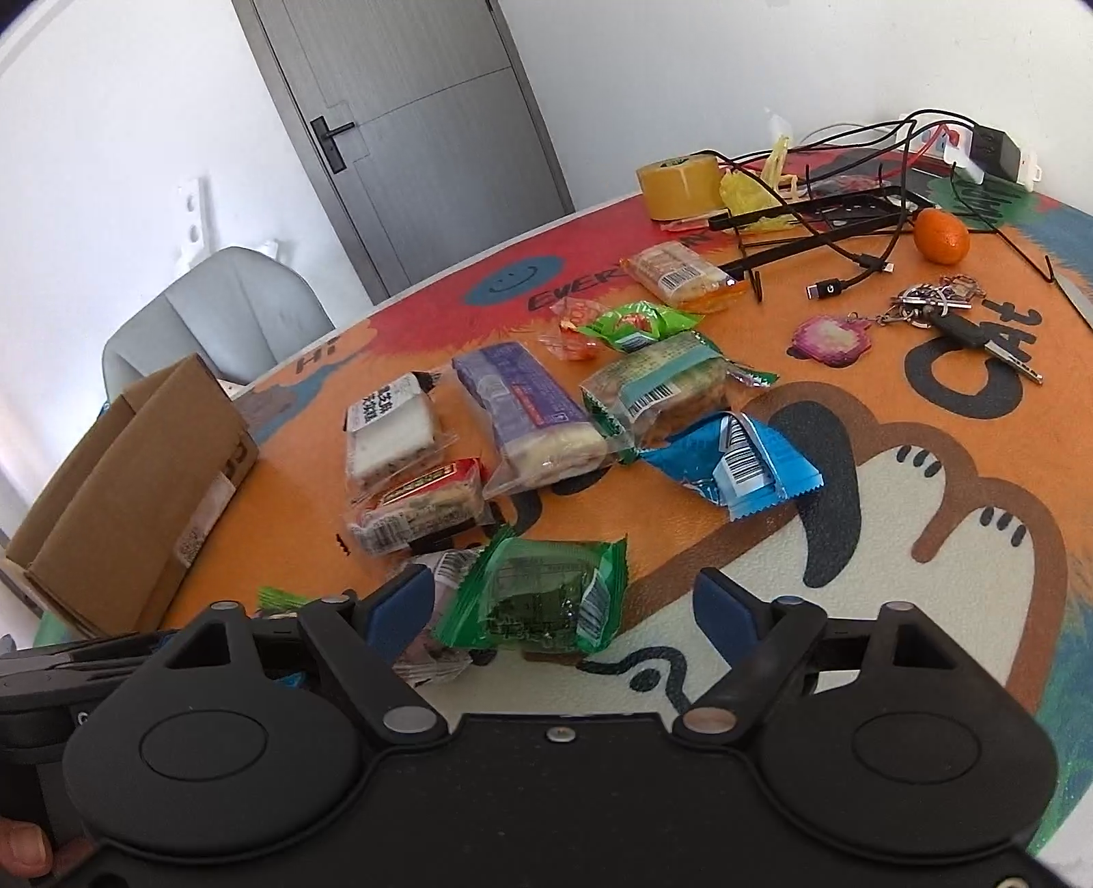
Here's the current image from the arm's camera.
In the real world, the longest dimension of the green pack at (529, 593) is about 5.4 centimeters.
